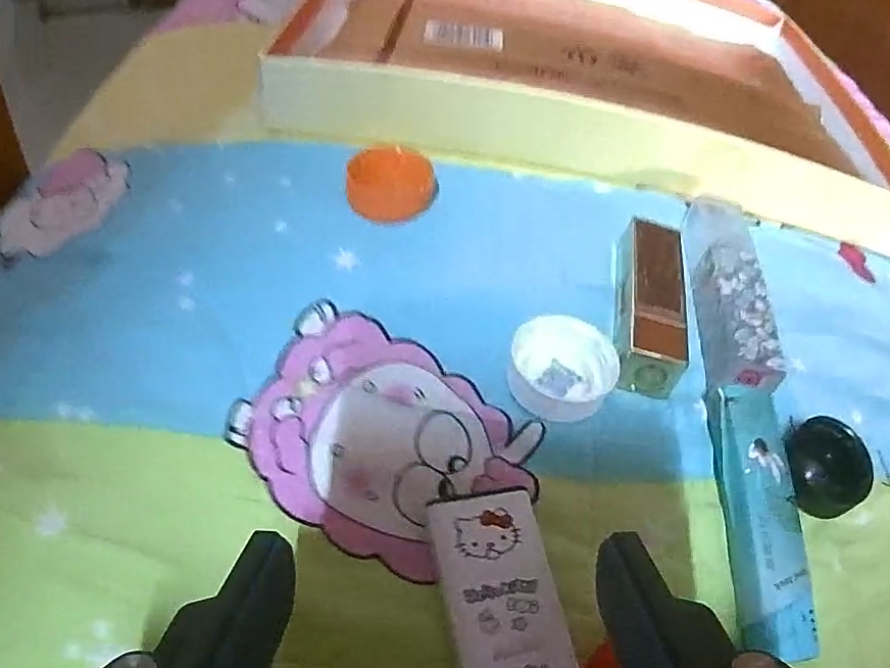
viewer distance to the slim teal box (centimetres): 14.7
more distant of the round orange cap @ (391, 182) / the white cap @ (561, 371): round orange cap
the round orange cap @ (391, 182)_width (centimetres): 3.1
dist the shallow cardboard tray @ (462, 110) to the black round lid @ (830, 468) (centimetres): 17.5
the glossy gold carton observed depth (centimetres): 17.8
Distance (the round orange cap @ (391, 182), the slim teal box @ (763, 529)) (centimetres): 15.8
